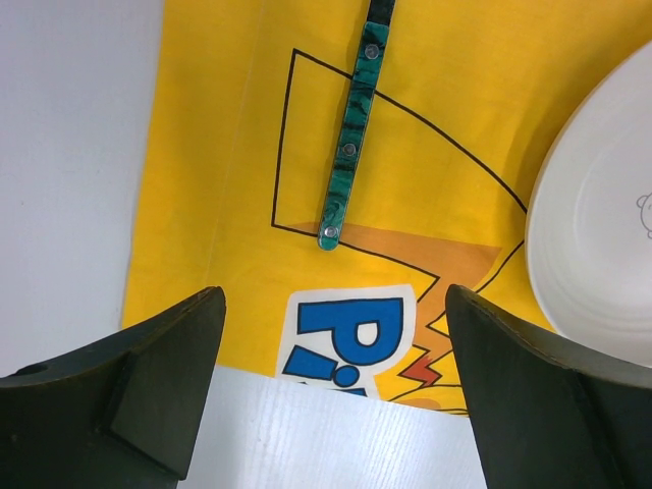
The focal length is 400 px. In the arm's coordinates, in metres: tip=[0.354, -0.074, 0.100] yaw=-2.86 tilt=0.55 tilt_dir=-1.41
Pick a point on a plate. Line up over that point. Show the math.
Plate: pixel (589, 216)
Where the gripper would land: (325, 236)
Error right in the image ≈ 0.151 m
Error up in the image ≈ 0.007 m
Image right, in the arm's axes = (cos(yaw), sin(yaw)) = (cos(-2.86), sin(-2.86)) = (-0.961, -0.278)
Image up, in the arm's axes = (-sin(yaw), cos(yaw)) = (0.278, -0.961)
Move = error right × image right + error up × image up = 0.151 × (-0.961, -0.278) + 0.007 × (0.278, -0.961) = (-0.143, -0.049) m
Target = tip + move = (0.354, -0.074) + (-0.143, -0.049) = (0.211, -0.123) m
Length of the move = √((-0.143)² + (-0.049)²) = 0.151 m
Lined up to begin with (within 0.02 m)? 0.151 ≥ 0.02, so no
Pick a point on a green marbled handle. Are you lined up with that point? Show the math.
Green marbled handle: pixel (374, 35)
Where the gripper would land: (325, 236)
Error right in the image ≈ 0.024 m
Error up in the image ≈ 0.099 m
Image right, in the arm's axes = (cos(yaw), sin(yaw)) = (cos(-2.86), sin(-2.86)) = (-0.961, -0.278)
Image up, in the arm's axes = (-sin(yaw), cos(yaw)) = (0.278, -0.961)
Move = error right × image right + error up × image up = 0.024 × (-0.961, -0.278) + 0.099 × (0.278, -0.961) = (0.004, -0.102) m
Target = tip + move = (0.354, -0.074) + (0.004, -0.102) = (0.358, -0.176) m
Length of the move = √(0.004² + (-0.102)²) = 0.102 m
Lined up (within 0.02 m)? 0.102 ≥ 0.02, so no
